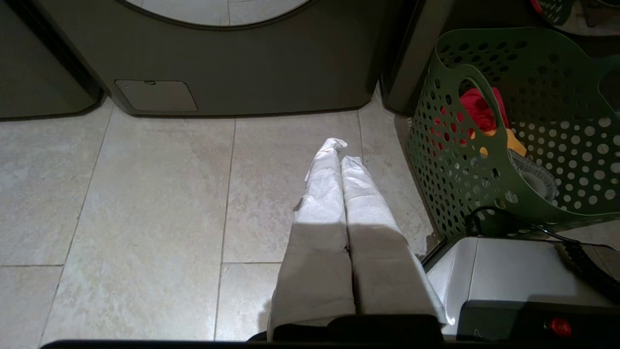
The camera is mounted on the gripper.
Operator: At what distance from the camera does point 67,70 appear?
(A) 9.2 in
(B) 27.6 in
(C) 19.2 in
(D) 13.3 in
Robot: B
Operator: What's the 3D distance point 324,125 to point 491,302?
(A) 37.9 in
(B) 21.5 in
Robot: B
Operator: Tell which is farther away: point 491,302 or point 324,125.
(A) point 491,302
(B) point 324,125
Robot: B
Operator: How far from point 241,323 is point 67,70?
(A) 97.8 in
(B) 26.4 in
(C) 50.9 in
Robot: B
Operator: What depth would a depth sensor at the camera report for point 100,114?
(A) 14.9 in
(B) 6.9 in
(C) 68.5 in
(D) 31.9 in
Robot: D
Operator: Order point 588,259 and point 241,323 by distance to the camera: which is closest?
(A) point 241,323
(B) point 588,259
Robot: B
